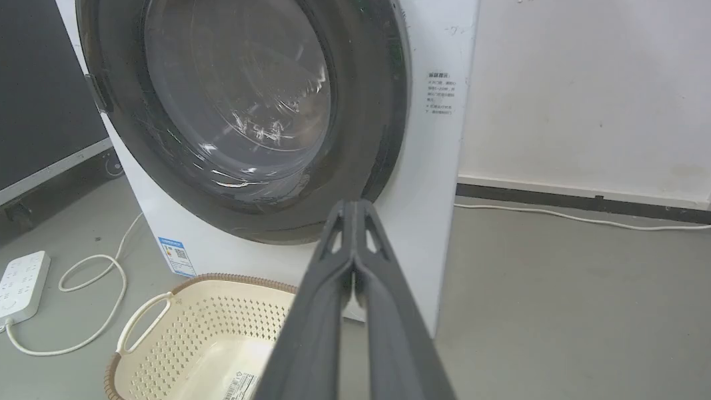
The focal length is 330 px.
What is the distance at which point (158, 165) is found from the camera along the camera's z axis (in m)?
0.532

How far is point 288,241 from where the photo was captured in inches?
20.17

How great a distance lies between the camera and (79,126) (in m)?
1.065

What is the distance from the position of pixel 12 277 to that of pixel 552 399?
124.2 centimetres

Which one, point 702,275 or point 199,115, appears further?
point 702,275

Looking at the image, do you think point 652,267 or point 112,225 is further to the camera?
point 112,225

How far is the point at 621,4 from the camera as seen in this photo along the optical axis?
0.676 meters

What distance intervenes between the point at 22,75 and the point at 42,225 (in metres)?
0.483

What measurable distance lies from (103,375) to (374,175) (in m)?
0.647

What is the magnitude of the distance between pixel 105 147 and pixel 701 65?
1.771 meters

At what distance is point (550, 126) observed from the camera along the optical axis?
851mm

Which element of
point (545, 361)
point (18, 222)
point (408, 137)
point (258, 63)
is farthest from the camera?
point (18, 222)

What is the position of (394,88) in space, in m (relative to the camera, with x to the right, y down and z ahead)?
(0.039, -0.113, 0.328)

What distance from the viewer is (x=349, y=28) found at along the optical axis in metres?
0.327

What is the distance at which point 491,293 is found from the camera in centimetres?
72.5

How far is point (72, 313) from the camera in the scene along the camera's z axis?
718mm

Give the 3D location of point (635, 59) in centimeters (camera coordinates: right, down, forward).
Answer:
(63.3, -31.7, 71.9)

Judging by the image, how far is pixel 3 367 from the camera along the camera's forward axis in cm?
60.5

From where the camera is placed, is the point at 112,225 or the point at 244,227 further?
the point at 112,225

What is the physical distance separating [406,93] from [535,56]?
0.637 metres

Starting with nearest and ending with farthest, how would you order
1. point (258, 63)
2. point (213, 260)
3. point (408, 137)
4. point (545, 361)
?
point (408, 137) < point (258, 63) < point (545, 361) < point (213, 260)

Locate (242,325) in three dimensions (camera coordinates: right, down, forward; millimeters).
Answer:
(-221, 243, 630)

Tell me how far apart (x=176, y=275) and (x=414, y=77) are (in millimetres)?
752
